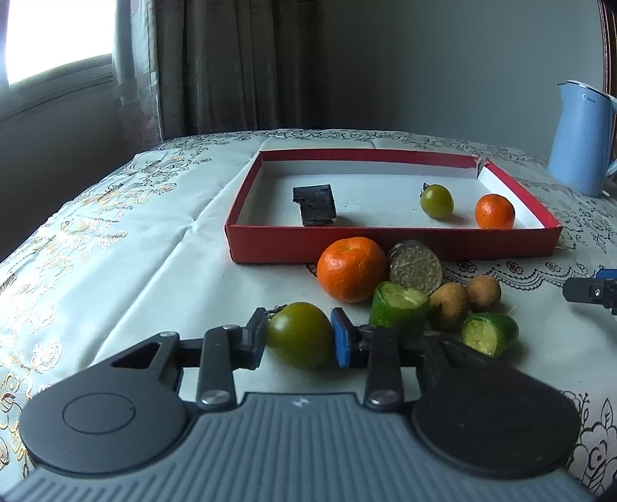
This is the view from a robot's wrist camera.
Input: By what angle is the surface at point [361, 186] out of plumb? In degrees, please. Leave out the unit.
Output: 89
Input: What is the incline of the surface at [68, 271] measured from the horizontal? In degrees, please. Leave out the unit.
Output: 0
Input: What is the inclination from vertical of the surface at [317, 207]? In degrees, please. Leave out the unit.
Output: 19
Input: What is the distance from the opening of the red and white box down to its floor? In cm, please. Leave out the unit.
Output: 3.2
